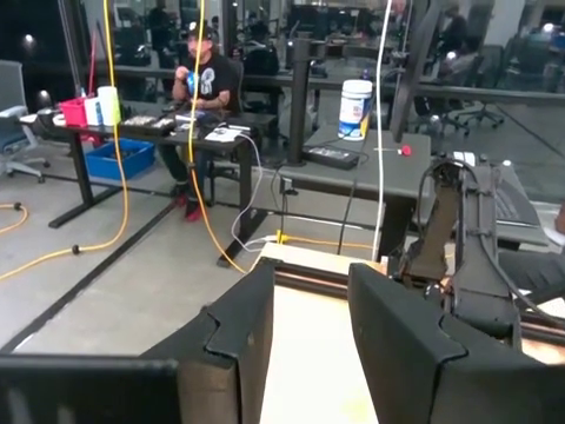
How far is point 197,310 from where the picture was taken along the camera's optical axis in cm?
209.6

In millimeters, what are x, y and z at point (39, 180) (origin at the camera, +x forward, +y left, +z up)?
(3519, 2318, 297)

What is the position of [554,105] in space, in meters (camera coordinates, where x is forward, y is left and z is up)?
(3.272, -2.285, 0.894)

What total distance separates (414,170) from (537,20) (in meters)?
2.79

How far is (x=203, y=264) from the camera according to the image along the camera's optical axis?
8.153 feet

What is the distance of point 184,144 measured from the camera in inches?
85.21

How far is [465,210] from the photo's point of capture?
50.4 cm

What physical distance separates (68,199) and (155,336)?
75.42 inches

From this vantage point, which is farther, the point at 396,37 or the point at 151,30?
the point at 151,30

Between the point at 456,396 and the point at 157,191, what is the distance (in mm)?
3576

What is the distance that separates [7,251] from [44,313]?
0.82 m

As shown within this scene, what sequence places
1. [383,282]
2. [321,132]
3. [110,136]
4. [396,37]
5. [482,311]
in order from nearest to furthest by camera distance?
[383,282] < [482,311] < [321,132] < [110,136] < [396,37]

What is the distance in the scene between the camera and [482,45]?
10.684 ft

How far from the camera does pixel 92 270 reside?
2.37 m

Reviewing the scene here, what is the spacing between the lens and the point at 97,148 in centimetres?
370.0

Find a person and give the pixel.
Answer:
(201, 71)

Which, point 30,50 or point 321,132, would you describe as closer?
point 321,132

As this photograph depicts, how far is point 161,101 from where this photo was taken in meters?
3.87
